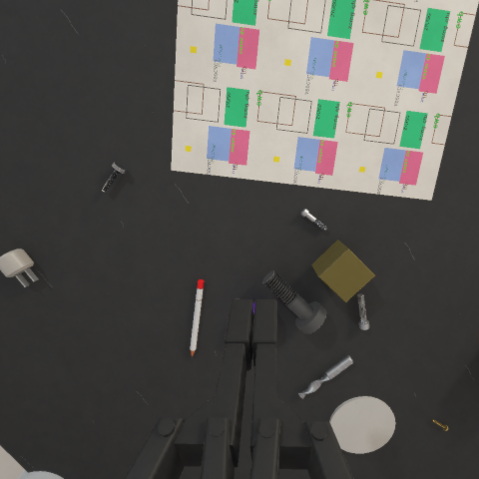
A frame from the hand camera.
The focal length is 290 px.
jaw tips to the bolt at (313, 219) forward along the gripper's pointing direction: 195 mm.
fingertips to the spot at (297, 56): 279 mm.
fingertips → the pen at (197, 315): 239 mm.
